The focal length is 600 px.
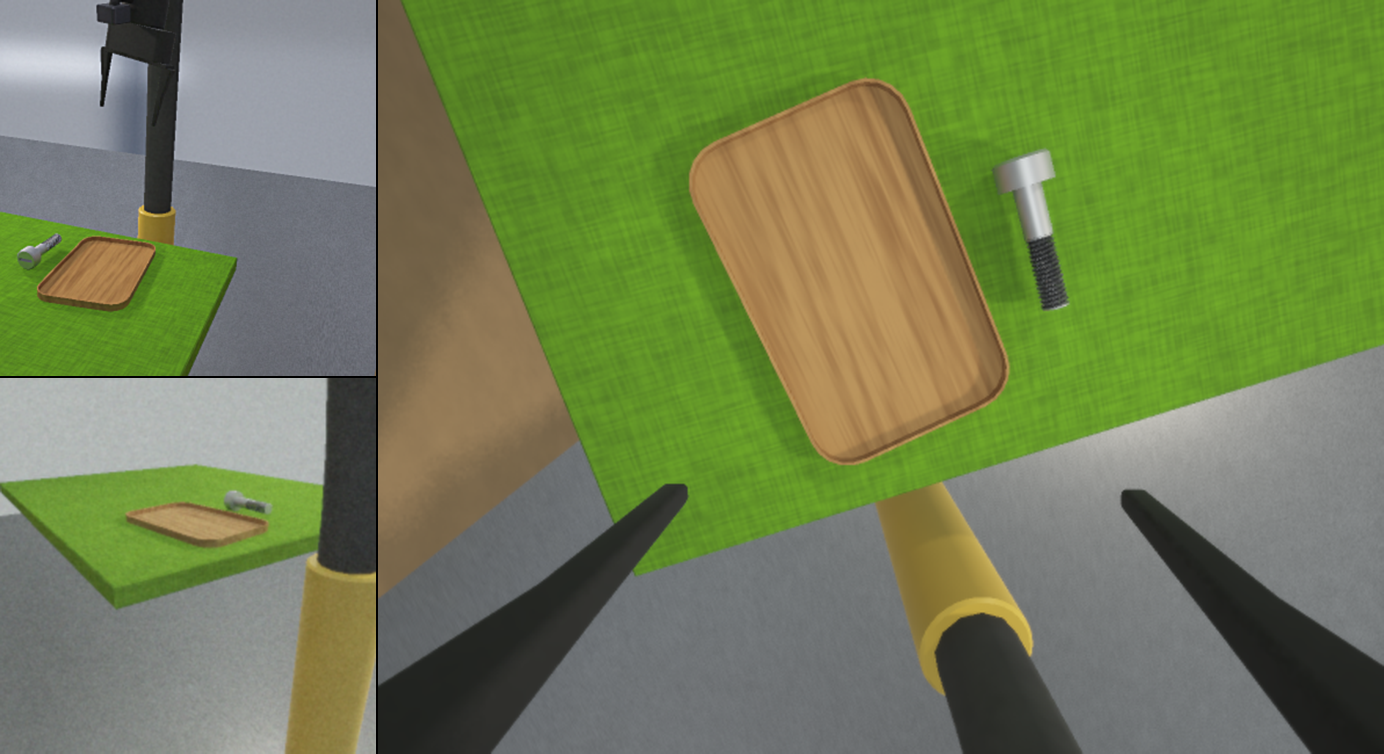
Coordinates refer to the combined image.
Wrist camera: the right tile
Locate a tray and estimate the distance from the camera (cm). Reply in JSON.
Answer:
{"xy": [851, 270], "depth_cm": 40.9}

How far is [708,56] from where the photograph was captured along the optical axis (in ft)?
1.232

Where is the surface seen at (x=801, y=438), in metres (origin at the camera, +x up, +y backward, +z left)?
(-0.045, -0.430, 0.057)

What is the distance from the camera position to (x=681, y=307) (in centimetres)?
40.3

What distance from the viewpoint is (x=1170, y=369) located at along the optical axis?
0.455 meters

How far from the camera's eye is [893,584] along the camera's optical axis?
4.872 ft

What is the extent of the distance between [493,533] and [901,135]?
139.2 cm

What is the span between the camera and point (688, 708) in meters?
1.481

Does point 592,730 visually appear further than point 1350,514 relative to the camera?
No

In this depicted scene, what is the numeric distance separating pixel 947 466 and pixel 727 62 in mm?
313

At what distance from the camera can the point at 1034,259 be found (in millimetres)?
404

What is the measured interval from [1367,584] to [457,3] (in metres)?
2.221

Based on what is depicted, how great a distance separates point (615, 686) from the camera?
144.8 cm

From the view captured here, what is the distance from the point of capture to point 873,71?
0.389 metres

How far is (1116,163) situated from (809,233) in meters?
0.221

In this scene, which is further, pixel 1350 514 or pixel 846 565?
pixel 1350 514

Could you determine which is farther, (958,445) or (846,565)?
(846,565)

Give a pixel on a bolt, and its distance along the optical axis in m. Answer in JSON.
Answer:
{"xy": [1036, 220], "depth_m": 0.392}

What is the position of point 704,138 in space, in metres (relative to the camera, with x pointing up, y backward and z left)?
(0.154, -0.384, 0.114)
